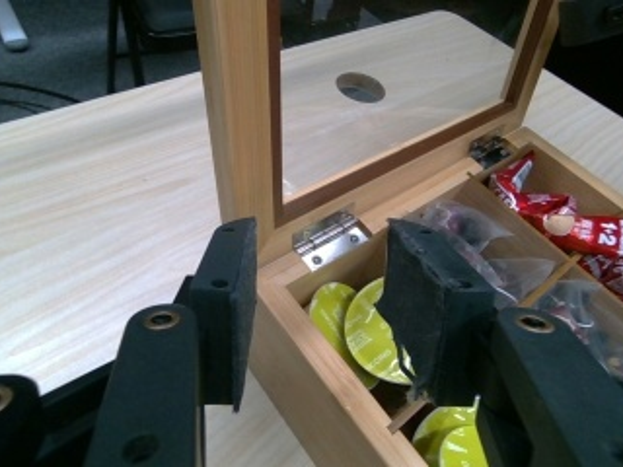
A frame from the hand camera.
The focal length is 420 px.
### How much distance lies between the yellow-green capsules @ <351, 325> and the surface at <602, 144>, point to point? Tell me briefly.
Measured point to point, the yellow-green capsules @ <351, 325> and the surface at <602, 144> are 388 mm apart.

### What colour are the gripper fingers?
The gripper fingers are black.

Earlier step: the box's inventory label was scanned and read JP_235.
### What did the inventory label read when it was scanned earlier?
The inventory label read JP_235.

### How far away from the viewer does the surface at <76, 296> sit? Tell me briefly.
Measured from the camera, the surface at <76, 296> is 232 mm away.

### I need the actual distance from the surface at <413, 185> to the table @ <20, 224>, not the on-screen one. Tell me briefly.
The distance separating the surface at <413, 185> and the table @ <20, 224> is roughly 238 mm.

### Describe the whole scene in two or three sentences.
A wooden box with a clear-panelled lid stands open on a light wood-grain table. Its compartments hold round-topped capsules and small packets, some in clear wrapping. Two dark gripper fingers reach in over the front of the view.

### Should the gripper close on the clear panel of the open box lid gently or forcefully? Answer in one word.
Gently

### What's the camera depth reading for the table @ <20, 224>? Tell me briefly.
The depth of the table @ <20, 224> is 251 mm.

